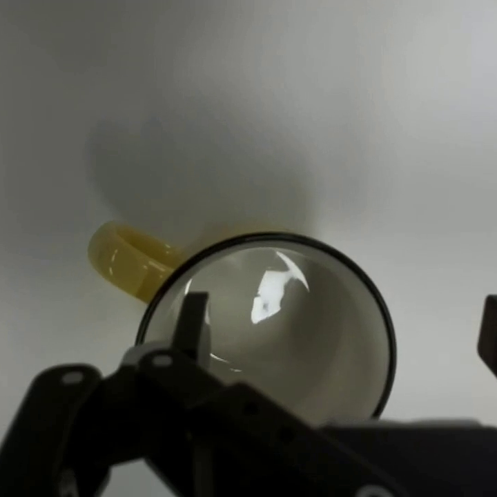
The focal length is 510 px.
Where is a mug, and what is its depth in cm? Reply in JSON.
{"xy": [301, 322], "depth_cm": 25.2}
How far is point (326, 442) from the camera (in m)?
0.081
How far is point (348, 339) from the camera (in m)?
0.225
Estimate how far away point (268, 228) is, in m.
0.254
